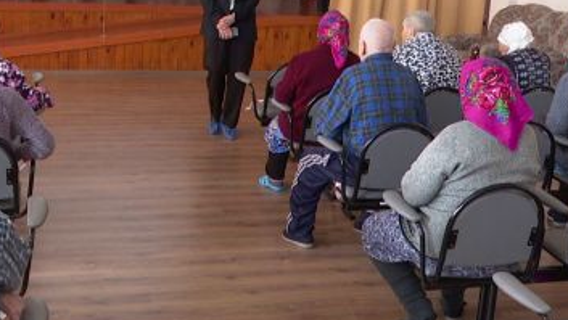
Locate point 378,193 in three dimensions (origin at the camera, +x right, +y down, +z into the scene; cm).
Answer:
(43, 15, 391)

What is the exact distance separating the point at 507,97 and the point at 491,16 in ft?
21.3

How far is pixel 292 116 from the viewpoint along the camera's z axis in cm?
470

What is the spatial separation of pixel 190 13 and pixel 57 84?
1922 mm

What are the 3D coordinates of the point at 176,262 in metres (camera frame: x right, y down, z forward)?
(-0.52, 0.50, 4.13)

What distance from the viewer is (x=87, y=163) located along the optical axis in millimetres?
5574

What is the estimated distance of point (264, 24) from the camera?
29.3ft

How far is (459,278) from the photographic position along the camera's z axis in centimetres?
313

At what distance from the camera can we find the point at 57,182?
5148 mm

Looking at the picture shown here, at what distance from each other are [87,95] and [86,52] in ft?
3.24

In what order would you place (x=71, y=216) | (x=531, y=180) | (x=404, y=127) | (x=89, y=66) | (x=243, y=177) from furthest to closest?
(x=89, y=66), (x=243, y=177), (x=71, y=216), (x=404, y=127), (x=531, y=180)

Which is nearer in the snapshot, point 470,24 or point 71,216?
point 71,216

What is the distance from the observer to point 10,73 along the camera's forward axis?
419cm

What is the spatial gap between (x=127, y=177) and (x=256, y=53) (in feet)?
12.7

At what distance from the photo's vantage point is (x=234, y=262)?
4174mm

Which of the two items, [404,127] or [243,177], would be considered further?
[243,177]

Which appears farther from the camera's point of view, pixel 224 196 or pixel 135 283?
pixel 224 196

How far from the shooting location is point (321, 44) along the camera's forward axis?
479 centimetres

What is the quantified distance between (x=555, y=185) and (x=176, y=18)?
15.2 feet

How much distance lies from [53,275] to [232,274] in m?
0.82

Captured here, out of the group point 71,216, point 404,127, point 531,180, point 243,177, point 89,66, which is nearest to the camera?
point 531,180

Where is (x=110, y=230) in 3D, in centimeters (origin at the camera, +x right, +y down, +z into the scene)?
(-91, 37, 447)

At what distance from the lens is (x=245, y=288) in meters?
3.89
